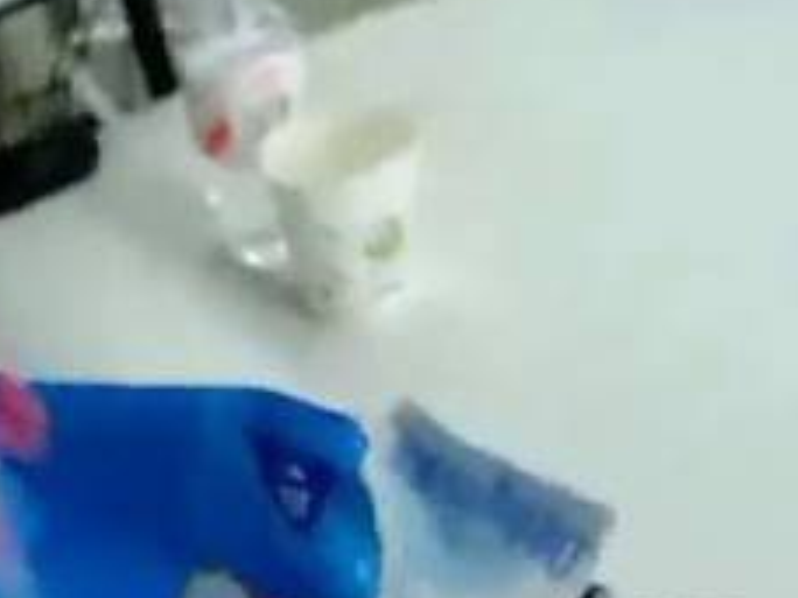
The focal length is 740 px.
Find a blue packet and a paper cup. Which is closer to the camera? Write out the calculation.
Blue packet: at (176, 533), depth ≈ 14.0 cm
Paper cup: at (362, 215), depth ≈ 29.0 cm
Depths: 14.0 < 29.0
Answer: blue packet
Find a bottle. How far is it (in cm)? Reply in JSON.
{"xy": [239, 43], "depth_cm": 29.5}
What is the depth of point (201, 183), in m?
0.452
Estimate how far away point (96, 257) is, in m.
0.408
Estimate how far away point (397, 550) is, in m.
0.235
